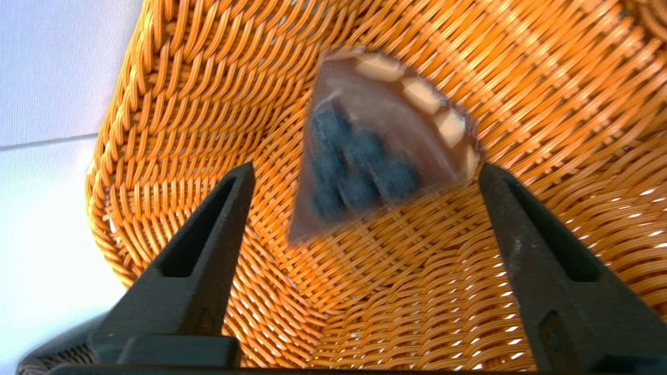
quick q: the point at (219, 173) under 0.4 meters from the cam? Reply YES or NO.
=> YES.
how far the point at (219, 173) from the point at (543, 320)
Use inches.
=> 8.0 inches.
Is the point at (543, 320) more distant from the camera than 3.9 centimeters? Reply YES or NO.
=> YES.
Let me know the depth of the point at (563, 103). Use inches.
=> 5.4 inches.
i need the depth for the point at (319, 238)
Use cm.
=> 22.1 centimeters.
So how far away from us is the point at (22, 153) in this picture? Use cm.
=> 15.2 centimeters.
